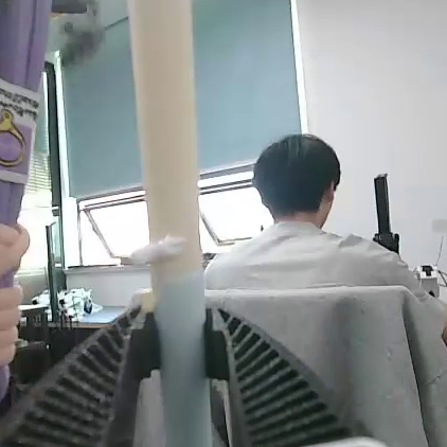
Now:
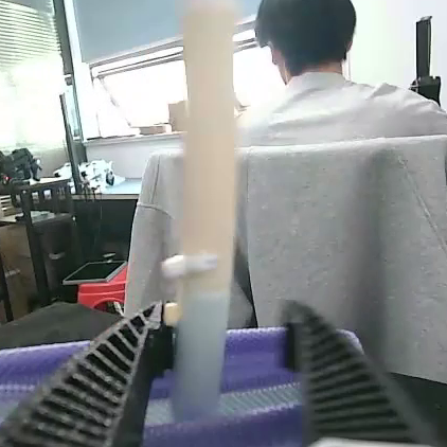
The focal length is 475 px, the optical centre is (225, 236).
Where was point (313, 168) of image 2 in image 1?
[285, 312]
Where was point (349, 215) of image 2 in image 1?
[319, 357]
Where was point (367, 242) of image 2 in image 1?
[337, 384]
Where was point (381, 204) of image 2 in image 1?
[348, 348]
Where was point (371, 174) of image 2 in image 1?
[337, 319]
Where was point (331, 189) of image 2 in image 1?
[302, 331]
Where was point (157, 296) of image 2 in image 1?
hidden
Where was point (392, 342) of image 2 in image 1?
out of view
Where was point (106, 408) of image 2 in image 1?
on the gripper
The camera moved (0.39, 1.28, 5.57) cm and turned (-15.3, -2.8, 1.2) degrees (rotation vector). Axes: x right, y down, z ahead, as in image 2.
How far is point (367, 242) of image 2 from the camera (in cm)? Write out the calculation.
Match in image 1: (337, 384)
Lens distortion: small
Without the rotation = (337, 384) rotated by (15.3, 2.8, -1.2) degrees = (358, 251)
Disparity in x = 358 - 367 = -9 px, too small to triangulate
Depth by eye ≈ 62.0 cm
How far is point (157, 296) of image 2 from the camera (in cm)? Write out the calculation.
Match in image 1: hidden, so can't triangulate
Depth by eye ≈ 78.6 cm
